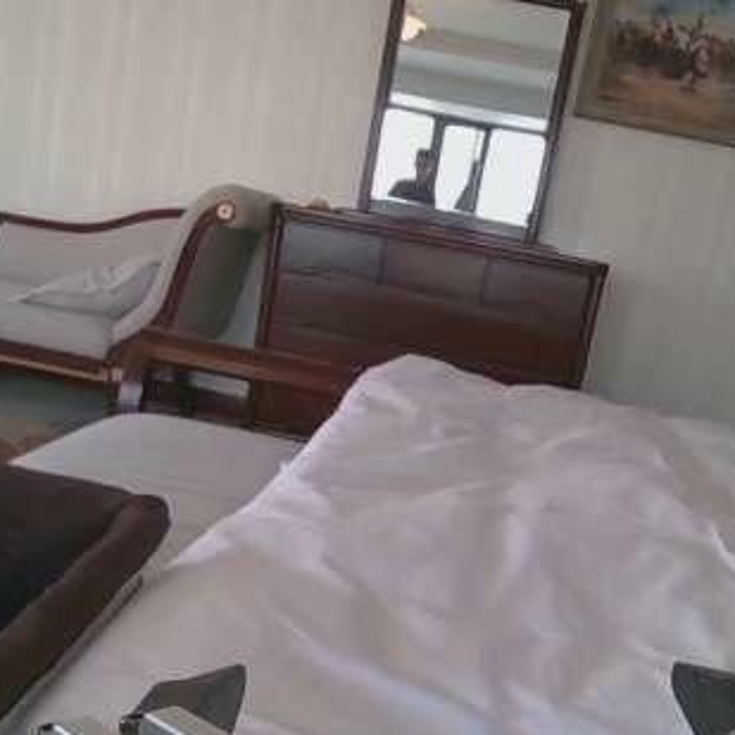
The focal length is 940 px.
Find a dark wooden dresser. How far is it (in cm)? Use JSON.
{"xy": [362, 289], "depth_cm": 322.1}
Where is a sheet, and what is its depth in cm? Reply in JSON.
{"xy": [479, 574], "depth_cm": 73.0}
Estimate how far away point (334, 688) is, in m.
0.49
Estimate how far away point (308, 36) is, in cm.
350.4
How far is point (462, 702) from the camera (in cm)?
52.7
